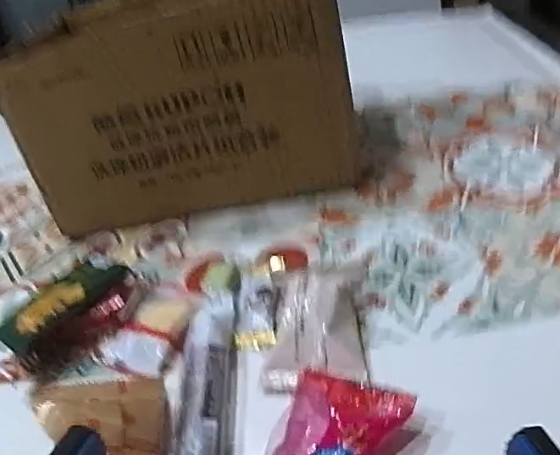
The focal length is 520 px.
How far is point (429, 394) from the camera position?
0.22 m

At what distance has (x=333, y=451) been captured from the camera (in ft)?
0.59

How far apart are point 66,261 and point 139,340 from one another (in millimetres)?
134

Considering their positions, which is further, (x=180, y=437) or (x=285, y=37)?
(x=285, y=37)

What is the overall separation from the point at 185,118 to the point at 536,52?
428 millimetres

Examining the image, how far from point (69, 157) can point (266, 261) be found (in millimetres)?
157

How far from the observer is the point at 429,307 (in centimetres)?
26.0

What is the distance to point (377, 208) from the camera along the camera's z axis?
33.8cm

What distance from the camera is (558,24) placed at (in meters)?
2.79

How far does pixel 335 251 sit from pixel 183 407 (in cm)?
13.5

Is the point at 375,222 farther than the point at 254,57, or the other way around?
the point at 375,222

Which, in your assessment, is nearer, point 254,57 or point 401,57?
point 254,57

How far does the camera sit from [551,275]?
256mm

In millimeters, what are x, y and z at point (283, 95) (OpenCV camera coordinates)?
(2, -81, 312)

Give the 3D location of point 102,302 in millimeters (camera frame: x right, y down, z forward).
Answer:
(-104, 42, 291)

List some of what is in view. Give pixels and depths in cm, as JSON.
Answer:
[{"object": "grey bar packet", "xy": [209, 407], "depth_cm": 21.9}, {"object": "cardboard box", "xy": [180, 111], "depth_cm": 32.0}, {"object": "dark green packet", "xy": [61, 310], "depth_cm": 27.3}]

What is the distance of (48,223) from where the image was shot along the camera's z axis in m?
0.43

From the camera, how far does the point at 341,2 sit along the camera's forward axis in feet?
4.61
